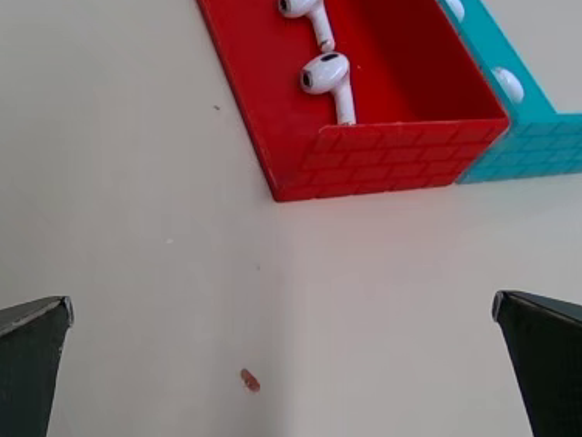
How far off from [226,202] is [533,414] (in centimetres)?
13.1

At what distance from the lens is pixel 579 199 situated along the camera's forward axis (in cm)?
29.1

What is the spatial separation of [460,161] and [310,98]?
62 millimetres

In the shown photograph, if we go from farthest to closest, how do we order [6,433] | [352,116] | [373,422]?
1. [352,116]
2. [373,422]
3. [6,433]

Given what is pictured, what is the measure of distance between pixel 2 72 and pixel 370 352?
150 mm

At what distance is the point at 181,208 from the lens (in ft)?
0.638

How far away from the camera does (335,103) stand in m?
0.241

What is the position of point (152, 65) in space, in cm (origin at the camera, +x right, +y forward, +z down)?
(-5.1, 22.6, -5.6)

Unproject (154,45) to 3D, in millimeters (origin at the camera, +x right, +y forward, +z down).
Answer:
(-52, 233, -66)

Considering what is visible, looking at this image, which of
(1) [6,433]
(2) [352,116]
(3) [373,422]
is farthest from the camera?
(2) [352,116]

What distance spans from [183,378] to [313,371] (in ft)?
0.131

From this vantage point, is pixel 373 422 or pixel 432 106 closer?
pixel 373 422

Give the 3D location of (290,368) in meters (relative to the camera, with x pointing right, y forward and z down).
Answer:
(0.000, 0.177, 0.044)

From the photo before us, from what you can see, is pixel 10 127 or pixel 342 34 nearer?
pixel 10 127

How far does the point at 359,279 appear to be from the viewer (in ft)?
0.679

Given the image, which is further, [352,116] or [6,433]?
[352,116]

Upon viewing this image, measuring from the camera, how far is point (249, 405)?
0.166m

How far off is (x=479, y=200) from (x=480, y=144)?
38 mm

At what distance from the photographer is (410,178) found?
0.230 m

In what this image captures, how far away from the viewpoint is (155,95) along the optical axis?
219 mm

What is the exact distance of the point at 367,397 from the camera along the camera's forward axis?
0.593 feet

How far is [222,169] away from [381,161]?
0.054 metres

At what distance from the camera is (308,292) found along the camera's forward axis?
195 millimetres
